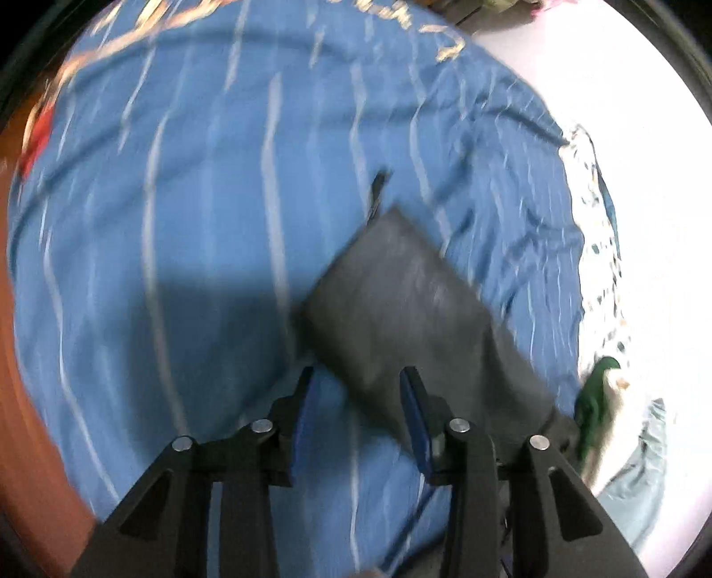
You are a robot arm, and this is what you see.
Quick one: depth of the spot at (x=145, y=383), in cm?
Roughly 10.7 cm.

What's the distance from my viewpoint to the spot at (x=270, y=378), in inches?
Estimated at 5.5 in.

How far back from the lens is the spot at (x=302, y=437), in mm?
Its depth is about 71 mm.

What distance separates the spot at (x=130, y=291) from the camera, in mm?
The camera is 107 mm from the spot at (x=130, y=291).

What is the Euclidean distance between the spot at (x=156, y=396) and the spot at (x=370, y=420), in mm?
Roughly 121 mm in a straight line.

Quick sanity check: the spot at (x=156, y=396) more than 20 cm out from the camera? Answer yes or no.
No.

